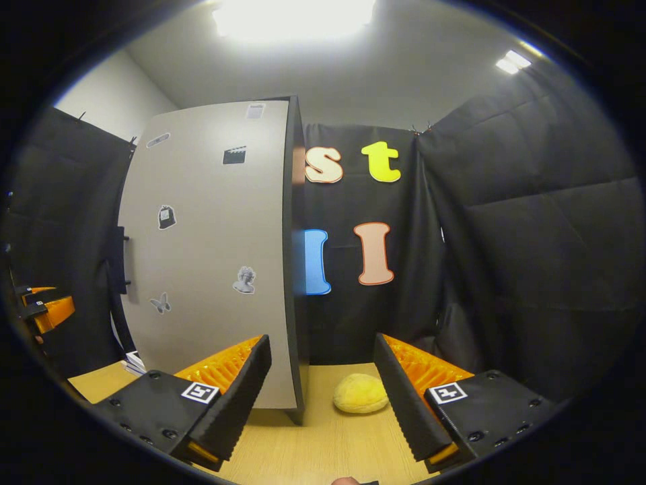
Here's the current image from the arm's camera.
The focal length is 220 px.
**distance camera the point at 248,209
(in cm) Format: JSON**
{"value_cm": 35.0}

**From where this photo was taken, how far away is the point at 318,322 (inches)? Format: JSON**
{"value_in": 34.4}

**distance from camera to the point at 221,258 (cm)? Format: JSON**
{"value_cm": 33.7}

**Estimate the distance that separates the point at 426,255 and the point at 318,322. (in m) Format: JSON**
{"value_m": 0.600}

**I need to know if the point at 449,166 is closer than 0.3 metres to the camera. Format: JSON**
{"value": false}

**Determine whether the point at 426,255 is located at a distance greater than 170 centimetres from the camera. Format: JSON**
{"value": false}

